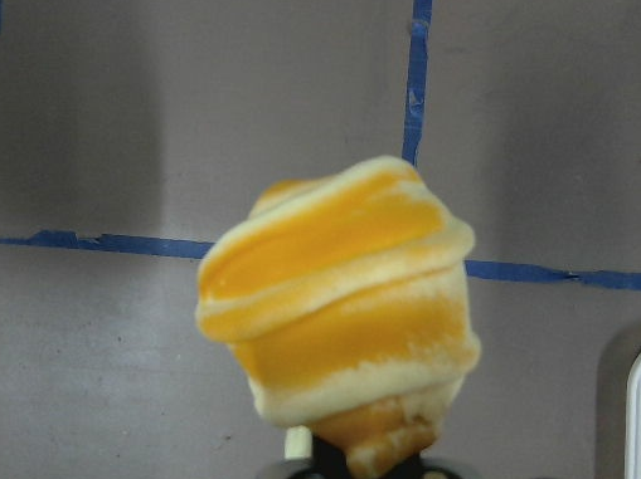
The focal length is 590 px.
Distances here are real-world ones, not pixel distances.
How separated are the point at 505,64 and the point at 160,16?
0.626 ft

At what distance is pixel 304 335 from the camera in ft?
0.371

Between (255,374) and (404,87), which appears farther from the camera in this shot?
(404,87)

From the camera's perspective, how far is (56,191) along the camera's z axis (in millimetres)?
332

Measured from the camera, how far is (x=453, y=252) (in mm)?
118

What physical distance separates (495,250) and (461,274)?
0.214m

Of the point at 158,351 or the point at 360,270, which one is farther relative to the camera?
the point at 158,351

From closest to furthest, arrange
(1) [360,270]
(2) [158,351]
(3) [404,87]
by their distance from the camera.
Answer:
(1) [360,270], (3) [404,87], (2) [158,351]

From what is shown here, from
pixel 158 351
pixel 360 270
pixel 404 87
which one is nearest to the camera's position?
pixel 360 270

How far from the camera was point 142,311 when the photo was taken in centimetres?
33.7

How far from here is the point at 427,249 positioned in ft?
0.377

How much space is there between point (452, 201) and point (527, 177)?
42mm

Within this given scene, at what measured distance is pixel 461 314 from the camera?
121mm

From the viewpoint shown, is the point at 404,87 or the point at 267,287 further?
the point at 404,87

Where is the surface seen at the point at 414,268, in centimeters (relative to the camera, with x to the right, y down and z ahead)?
(1.8, 0.6, 11.4)

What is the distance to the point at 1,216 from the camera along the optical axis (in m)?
0.334

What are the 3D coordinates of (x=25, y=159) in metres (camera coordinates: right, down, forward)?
(-0.168, -0.046, 0.331)

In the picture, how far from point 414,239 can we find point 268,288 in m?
0.030

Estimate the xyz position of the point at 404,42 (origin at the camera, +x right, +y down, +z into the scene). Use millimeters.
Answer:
(46, -107, 316)

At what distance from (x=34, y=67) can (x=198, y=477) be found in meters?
0.255

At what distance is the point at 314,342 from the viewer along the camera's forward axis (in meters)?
0.113

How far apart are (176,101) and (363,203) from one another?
23.6 centimetres

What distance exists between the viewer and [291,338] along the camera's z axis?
0.372ft
